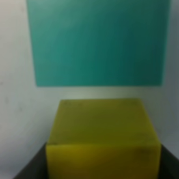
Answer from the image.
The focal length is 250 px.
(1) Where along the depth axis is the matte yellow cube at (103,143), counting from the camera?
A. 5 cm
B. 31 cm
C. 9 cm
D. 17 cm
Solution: C
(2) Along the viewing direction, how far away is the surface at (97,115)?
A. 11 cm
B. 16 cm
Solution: A
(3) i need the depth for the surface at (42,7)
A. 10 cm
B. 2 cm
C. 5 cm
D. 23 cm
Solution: A
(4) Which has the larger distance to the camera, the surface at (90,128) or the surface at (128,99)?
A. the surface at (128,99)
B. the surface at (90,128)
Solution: A
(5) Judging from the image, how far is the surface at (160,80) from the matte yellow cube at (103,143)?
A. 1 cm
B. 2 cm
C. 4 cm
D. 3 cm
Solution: C
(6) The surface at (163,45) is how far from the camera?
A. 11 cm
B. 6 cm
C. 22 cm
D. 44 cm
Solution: A
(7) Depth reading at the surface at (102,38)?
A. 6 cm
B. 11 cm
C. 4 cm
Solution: B
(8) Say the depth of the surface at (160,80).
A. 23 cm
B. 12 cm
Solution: B
